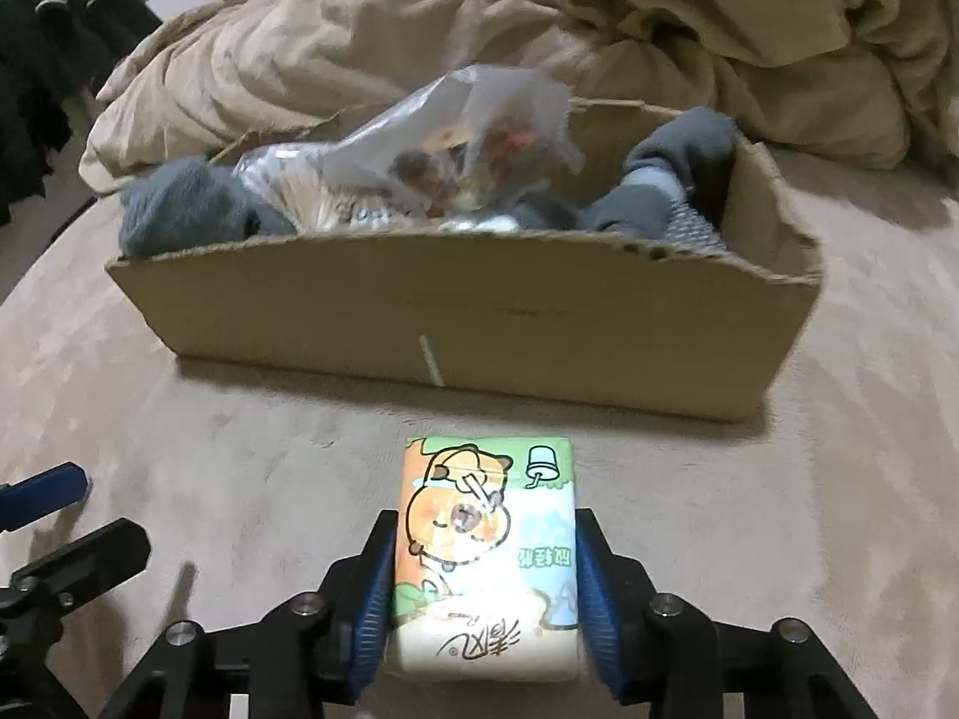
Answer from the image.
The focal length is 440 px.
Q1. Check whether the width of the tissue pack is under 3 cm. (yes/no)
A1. No

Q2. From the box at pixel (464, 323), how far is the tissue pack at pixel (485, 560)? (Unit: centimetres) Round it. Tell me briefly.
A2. Just about 7 cm.

